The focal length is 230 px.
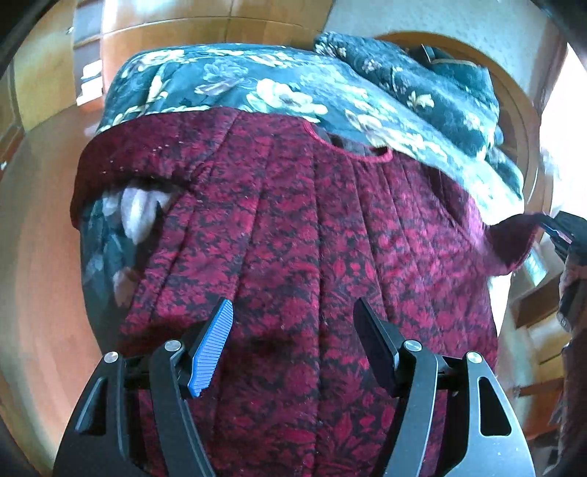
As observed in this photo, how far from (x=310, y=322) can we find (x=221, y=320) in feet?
0.198

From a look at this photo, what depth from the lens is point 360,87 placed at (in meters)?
0.720

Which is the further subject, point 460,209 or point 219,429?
point 460,209

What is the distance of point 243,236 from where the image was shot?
0.175m

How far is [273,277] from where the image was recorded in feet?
0.514

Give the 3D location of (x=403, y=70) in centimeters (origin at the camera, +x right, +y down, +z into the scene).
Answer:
(53.6, -85.8, 76.4)

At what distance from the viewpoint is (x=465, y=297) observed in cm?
18.2

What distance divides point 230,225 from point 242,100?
0.310 m

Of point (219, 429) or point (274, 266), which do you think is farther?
point (274, 266)

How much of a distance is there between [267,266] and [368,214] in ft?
0.407

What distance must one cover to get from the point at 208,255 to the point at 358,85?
946mm

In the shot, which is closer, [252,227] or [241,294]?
[241,294]

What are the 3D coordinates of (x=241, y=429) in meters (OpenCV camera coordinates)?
(-0.029, 0.101, 0.091)

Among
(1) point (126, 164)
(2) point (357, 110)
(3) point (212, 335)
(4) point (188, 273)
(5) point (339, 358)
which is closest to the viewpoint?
(3) point (212, 335)

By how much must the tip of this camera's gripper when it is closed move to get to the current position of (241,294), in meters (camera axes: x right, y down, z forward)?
(-0.035, -0.002, 0.015)

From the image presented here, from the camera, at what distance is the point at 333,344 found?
0.426 ft

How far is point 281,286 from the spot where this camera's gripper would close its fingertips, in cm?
2.5

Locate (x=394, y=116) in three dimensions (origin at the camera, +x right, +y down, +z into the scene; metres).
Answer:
(0.337, -0.430, 0.615)

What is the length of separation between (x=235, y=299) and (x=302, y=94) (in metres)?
0.517

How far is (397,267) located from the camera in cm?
18.7

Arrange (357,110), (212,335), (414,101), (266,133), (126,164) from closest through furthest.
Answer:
1. (212,335)
2. (126,164)
3. (266,133)
4. (357,110)
5. (414,101)

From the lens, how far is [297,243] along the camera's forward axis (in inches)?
7.08

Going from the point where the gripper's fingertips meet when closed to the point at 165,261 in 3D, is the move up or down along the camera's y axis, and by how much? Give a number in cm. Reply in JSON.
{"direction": "up", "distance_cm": 2.3}

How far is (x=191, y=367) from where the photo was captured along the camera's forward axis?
65mm

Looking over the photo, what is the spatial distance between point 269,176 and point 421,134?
2.048ft

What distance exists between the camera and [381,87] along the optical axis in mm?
844

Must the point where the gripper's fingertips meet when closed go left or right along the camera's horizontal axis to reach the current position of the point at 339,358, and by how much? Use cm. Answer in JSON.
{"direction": "right", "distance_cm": 2.8}
